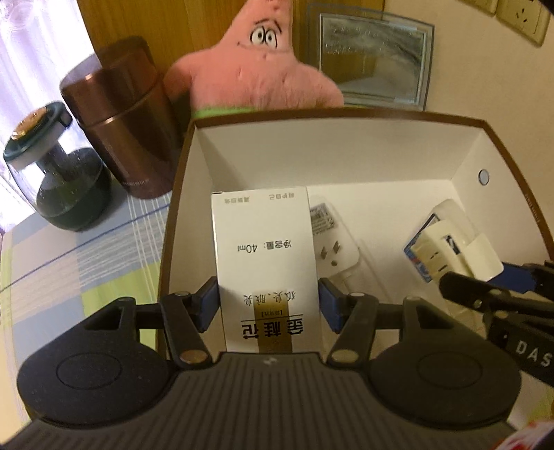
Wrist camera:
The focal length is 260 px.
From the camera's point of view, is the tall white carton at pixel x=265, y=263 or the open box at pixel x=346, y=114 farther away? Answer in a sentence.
I'd go with the open box.
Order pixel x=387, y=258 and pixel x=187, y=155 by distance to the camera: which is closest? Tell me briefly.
Going with pixel x=187, y=155.
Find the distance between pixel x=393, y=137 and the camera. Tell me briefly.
Maybe 244 mm.
